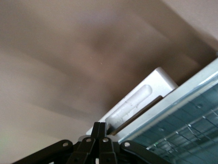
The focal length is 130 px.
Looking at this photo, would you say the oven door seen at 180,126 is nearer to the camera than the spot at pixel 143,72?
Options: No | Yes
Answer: Yes
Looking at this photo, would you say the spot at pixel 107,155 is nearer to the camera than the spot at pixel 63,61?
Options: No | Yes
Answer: Yes
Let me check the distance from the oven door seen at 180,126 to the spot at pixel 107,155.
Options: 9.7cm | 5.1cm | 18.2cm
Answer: 18.2cm
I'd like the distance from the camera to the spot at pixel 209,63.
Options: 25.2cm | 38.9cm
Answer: 25.2cm
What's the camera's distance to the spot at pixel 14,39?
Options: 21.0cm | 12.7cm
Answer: 21.0cm
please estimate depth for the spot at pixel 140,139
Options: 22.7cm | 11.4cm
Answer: 22.7cm
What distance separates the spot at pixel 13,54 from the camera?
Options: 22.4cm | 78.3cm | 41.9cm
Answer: 22.4cm
